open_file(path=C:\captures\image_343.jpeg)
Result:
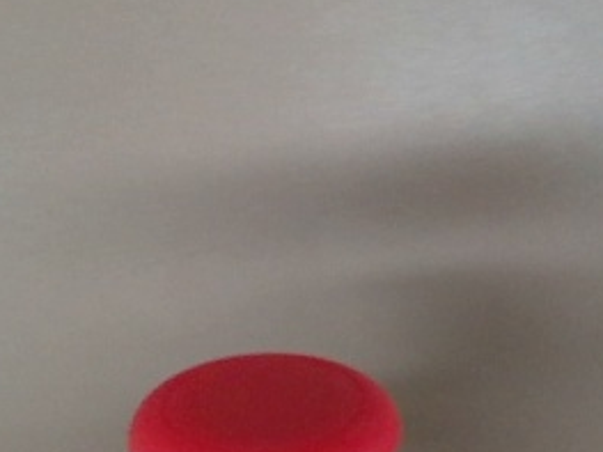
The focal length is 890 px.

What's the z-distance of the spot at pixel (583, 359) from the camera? The depth is 31cm.
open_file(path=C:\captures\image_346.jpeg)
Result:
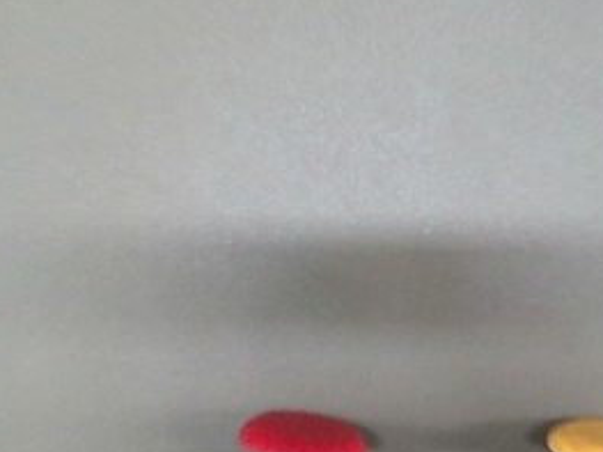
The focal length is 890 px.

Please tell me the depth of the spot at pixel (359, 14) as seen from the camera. Maybe 28cm.
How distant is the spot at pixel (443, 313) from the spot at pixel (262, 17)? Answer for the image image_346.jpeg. It comes to 11cm.
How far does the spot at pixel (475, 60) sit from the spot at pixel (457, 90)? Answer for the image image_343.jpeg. About 1cm, straight-line.
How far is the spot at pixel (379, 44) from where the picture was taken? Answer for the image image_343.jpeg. I'd estimate 31cm.
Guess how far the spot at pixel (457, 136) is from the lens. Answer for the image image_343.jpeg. Estimated at 31cm.
